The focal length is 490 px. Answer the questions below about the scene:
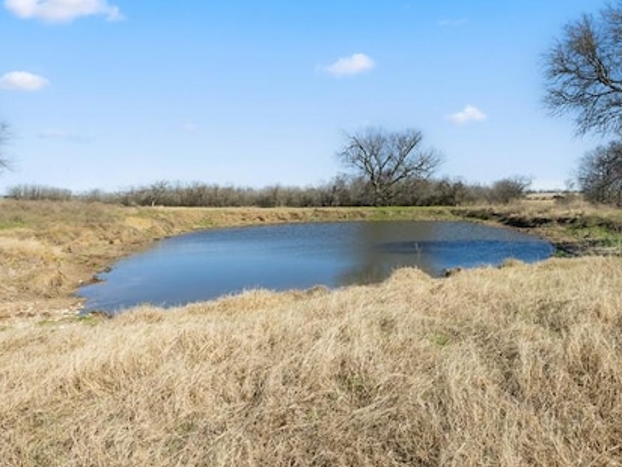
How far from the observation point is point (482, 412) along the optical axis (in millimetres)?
3979

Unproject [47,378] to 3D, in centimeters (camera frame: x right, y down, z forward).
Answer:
(-248, 138, 515)

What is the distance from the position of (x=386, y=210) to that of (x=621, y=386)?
45774 mm

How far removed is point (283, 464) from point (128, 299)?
1128 cm

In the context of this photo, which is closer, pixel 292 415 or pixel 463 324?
pixel 292 415

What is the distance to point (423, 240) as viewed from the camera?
86.4 ft

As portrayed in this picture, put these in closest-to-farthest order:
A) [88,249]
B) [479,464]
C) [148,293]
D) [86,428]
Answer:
[479,464]
[86,428]
[148,293]
[88,249]

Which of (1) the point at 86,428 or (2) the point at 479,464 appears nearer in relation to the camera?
(2) the point at 479,464

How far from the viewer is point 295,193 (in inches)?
2268

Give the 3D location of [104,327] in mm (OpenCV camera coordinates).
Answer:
(-3094, 1413, 8042)

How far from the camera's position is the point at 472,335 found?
5.77 meters

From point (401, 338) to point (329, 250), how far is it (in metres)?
17.4

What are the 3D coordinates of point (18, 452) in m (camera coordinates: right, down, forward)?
(-2.23, 1.69, 4.25)

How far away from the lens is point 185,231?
37884 mm

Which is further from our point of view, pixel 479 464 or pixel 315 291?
pixel 315 291

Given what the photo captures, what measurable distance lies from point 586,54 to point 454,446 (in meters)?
14.4

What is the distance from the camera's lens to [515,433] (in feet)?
12.0

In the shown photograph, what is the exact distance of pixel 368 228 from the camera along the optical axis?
3676cm

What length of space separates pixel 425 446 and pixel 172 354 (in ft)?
10.0

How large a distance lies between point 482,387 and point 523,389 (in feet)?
1.18

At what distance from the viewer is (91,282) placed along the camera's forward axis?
666 inches

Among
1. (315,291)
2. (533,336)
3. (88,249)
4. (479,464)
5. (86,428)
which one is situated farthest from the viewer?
(88,249)

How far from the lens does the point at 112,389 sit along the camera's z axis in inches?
200
